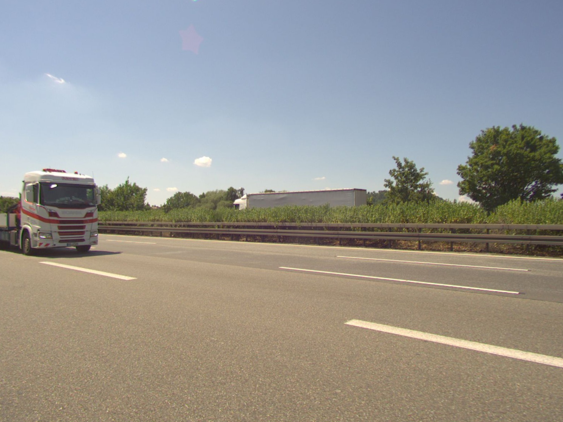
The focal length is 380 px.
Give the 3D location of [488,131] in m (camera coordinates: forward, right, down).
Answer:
(37.83, 20.19, -7.58)

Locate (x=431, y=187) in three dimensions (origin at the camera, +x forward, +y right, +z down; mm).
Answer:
(41622, 16157, -2446)

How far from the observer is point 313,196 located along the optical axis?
3840 centimetres

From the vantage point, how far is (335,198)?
36.9 metres

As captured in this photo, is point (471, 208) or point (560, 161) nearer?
point (471, 208)

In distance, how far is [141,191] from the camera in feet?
251

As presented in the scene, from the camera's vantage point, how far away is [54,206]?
17.2 meters

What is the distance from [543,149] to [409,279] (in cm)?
3152

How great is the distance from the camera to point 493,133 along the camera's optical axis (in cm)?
3595

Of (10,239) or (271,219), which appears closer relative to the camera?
(10,239)

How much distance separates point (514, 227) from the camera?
14.6m

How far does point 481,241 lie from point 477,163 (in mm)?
23037

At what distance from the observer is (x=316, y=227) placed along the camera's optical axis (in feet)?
66.0

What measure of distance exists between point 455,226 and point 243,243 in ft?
41.4

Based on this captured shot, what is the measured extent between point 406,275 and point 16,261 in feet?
45.0

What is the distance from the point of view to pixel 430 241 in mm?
16319

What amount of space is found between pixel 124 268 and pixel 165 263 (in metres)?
1.52

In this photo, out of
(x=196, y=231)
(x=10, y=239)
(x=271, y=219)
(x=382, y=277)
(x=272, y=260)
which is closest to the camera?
(x=382, y=277)

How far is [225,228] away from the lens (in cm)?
2468

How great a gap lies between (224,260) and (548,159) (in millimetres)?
29995

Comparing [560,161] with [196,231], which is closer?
[196,231]

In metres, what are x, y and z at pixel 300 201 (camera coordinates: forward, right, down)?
(39.48, 1.95, -0.96)

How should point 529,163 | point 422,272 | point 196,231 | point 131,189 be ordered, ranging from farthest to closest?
1. point 131,189
2. point 529,163
3. point 196,231
4. point 422,272
